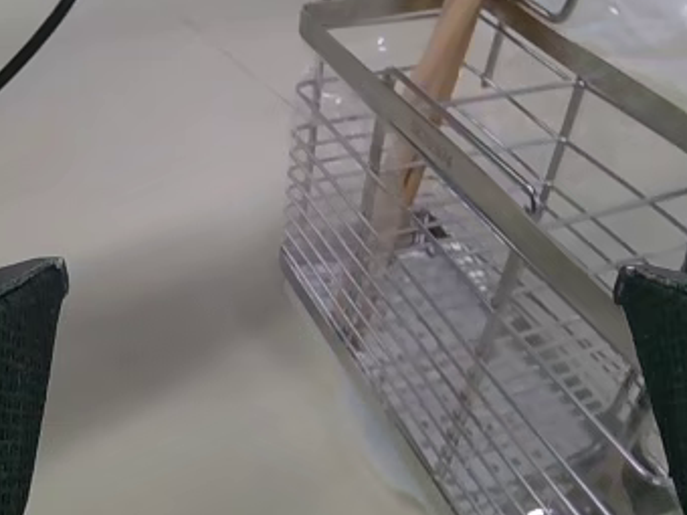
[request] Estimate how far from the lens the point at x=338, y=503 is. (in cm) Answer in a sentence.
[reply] In this image, the depth of the point at x=338, y=503 is roughly 30.2 cm.
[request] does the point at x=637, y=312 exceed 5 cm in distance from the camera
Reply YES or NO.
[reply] YES.
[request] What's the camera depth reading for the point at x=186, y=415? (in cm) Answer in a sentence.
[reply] The estimated depth of the point at x=186, y=415 from the camera is 32.1 cm.
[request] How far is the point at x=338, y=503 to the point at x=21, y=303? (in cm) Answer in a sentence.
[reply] The point at x=338, y=503 and the point at x=21, y=303 sit about 23.8 cm from each other.
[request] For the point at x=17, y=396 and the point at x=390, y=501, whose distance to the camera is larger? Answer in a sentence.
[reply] Comparing the point at x=17, y=396 with the point at x=390, y=501, the object at greater depth is the point at x=390, y=501.
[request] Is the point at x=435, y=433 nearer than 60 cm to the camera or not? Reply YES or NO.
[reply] YES.
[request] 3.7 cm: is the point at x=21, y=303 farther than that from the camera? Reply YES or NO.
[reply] YES.
